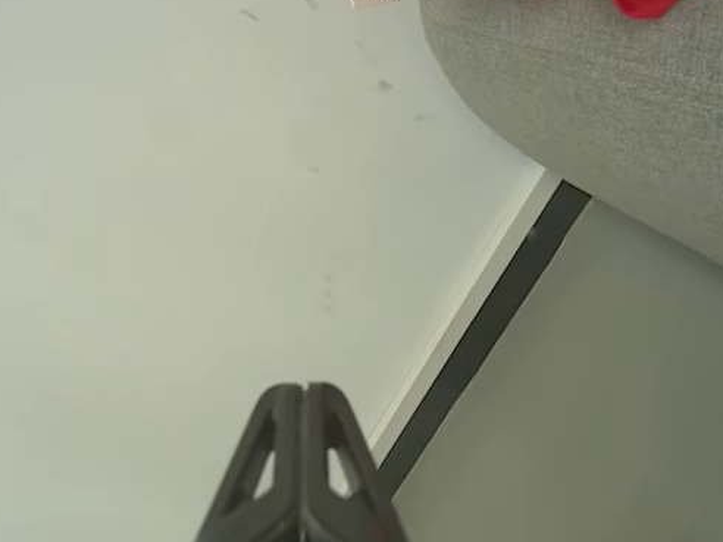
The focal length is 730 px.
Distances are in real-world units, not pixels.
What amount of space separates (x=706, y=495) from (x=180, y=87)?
0.517 meters

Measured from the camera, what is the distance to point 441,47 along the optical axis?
47.1 centimetres

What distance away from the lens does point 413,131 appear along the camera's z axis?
0.657 meters

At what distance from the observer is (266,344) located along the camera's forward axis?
703 millimetres

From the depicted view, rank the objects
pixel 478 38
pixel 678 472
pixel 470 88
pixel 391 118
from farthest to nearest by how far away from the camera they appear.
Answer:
pixel 391 118 → pixel 678 472 → pixel 470 88 → pixel 478 38

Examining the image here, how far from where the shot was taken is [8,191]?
0.598 metres

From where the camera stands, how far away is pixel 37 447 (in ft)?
2.257

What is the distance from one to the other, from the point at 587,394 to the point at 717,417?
132 mm

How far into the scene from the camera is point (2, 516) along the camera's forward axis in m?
0.708

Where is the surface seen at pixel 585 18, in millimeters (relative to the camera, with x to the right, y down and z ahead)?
(88, -97, 300)

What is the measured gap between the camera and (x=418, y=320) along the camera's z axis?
0.731m

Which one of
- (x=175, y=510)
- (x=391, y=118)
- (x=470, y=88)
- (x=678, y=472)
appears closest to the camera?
(x=470, y=88)

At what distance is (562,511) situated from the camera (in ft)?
2.026

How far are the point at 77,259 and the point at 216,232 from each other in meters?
0.125

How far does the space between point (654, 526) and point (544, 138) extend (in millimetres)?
327

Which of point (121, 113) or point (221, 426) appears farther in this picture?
point (221, 426)

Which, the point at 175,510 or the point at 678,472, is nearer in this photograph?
the point at 678,472

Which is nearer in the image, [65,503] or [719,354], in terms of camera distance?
[719,354]

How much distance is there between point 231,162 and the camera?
631 mm

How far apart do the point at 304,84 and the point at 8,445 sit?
45.2 cm

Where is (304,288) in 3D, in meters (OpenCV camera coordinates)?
(-0.054, 0.018, 0.690)

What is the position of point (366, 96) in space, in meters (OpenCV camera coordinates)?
(0.004, -0.145, 0.637)

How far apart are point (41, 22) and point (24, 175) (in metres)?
0.119
